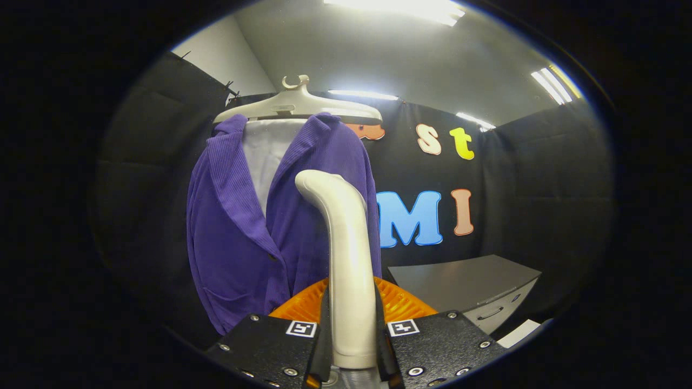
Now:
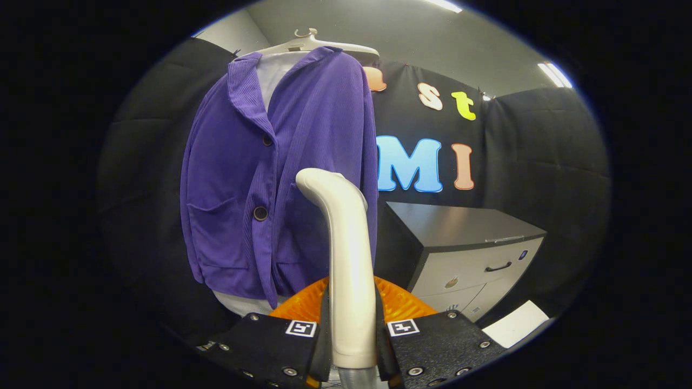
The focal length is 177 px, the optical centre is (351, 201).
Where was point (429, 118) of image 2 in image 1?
[428, 165]
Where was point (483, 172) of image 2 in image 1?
[482, 213]
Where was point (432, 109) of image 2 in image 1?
[431, 154]
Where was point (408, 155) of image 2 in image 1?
[409, 211]
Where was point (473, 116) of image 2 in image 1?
[472, 155]
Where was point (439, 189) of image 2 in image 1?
[439, 240]
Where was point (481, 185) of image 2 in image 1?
[481, 226]
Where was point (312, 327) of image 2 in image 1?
on the gripper
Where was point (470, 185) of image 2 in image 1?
[470, 229]
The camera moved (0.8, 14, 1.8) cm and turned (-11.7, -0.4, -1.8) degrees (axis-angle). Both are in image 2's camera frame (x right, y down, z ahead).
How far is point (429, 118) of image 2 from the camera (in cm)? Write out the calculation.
Same point in image 1: (428, 165)
Lens distortion: too large to triangulate
Depth ≈ 80.6 cm
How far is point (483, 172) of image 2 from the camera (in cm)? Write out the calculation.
Same point in image 1: (482, 213)
Lens distortion: too large to triangulate
Depth ≈ 86.6 cm
